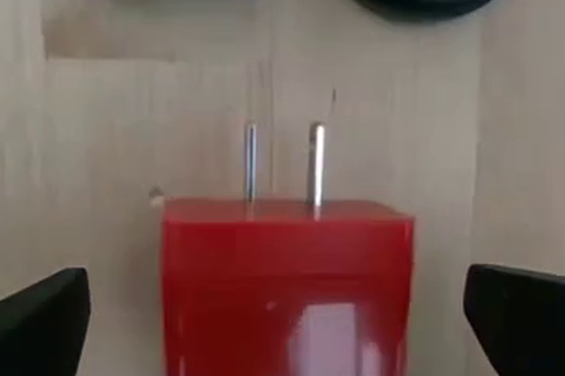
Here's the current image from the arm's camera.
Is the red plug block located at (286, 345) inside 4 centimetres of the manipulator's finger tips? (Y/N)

Y

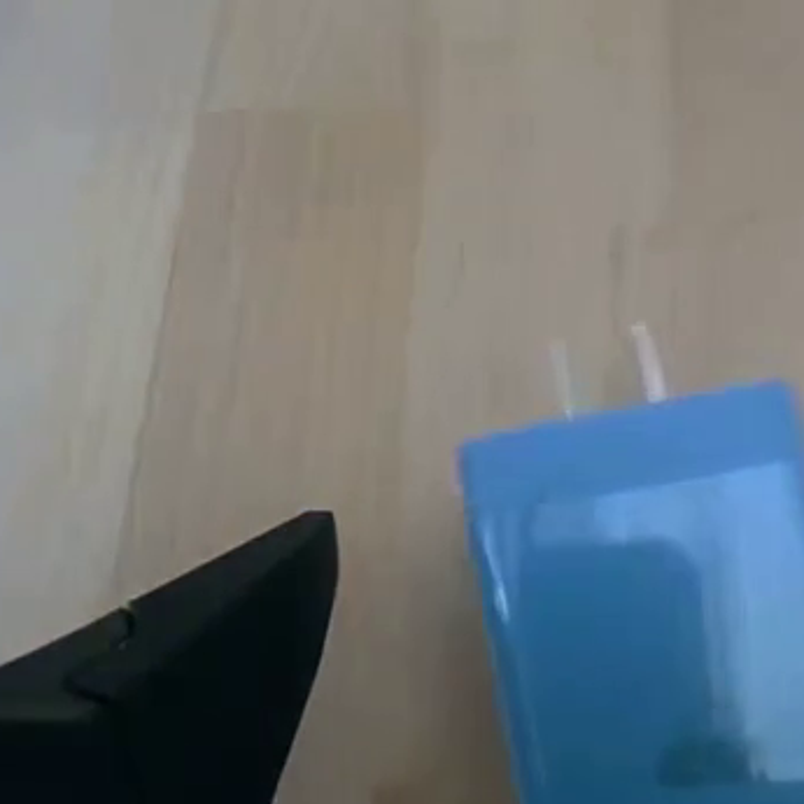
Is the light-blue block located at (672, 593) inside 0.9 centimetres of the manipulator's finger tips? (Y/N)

N

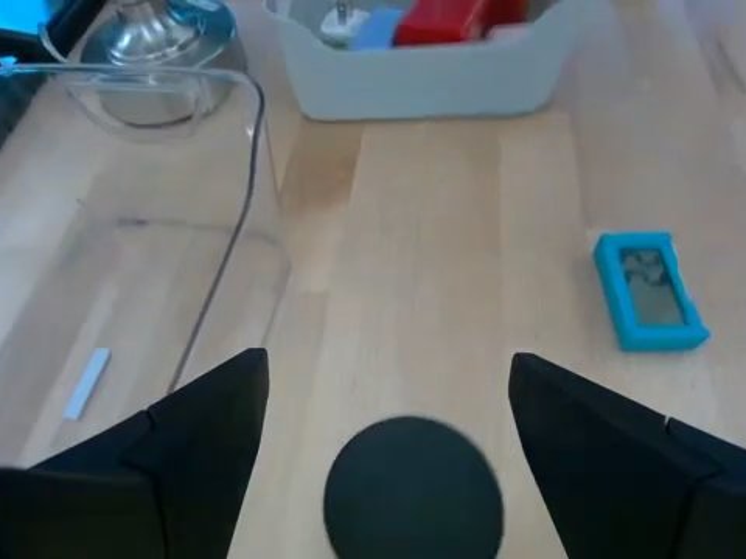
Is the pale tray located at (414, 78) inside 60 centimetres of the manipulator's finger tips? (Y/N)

Y

